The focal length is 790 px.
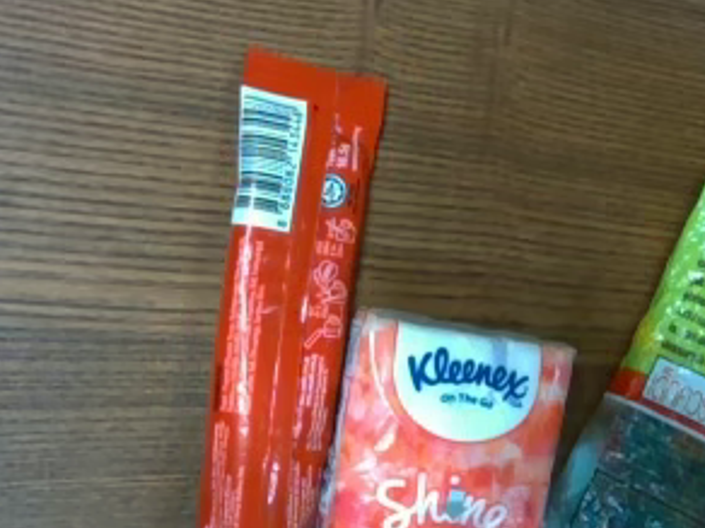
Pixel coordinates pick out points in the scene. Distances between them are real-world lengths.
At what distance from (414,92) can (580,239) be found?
6.2cm

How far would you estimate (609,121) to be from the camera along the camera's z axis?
218 millimetres

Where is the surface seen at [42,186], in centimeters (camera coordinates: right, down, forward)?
(-6.7, -1.7, 18.3)

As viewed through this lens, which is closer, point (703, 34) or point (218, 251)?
point (218, 251)

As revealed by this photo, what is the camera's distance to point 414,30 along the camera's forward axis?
0.204m

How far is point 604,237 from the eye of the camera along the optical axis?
0.218 m

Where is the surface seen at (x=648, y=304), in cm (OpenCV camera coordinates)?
(8.7, 1.2, 22.3)

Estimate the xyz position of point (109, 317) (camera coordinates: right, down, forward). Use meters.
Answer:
(-0.055, 0.012, 0.187)

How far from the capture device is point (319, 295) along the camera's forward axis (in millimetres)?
190

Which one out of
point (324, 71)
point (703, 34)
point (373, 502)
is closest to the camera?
point (373, 502)

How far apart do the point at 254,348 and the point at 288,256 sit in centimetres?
2.3

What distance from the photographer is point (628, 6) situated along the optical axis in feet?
0.719

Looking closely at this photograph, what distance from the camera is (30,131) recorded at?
0.600 feet

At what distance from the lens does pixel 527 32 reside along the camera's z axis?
21.2 centimetres

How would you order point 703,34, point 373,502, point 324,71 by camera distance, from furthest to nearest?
point 703,34 → point 324,71 → point 373,502

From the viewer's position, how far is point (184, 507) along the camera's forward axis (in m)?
0.192

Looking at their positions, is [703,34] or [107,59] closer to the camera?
[107,59]

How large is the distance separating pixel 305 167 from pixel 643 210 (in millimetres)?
101

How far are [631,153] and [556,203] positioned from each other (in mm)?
29

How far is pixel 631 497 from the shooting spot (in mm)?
195

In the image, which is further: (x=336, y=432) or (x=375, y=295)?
(x=375, y=295)

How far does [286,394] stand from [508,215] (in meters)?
0.077

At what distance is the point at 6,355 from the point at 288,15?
0.102 m
